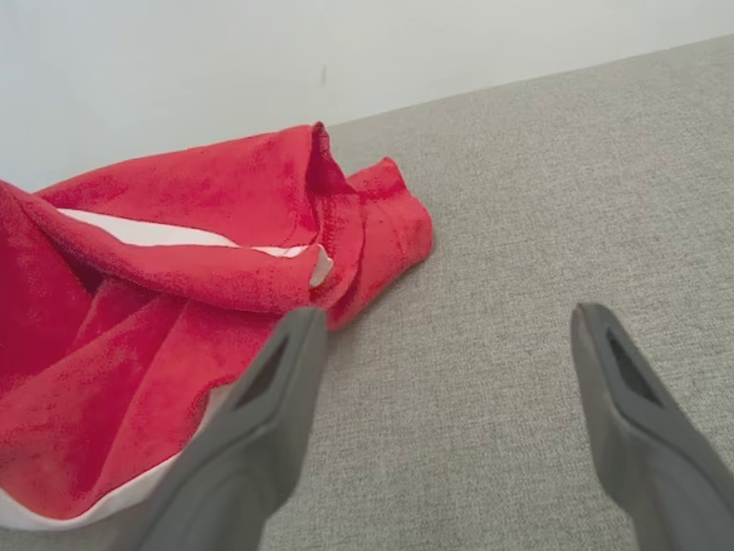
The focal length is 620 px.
Camera-to-pixel 209,333 range, in cm? Leave out the unit.
Answer: 23.0
i need the depth for pixel 430,110
Measure in cm. Leave out the unit.
Answer: 44.1
Assess if pixel 49,48 is at a larger distance from the camera than pixel 527,393. Return a boolean.
Answer: true
What is the direct line distance between pixel 44,266 and pixel 49,48, in cm? Leave out the unit.
Answer: 51.9
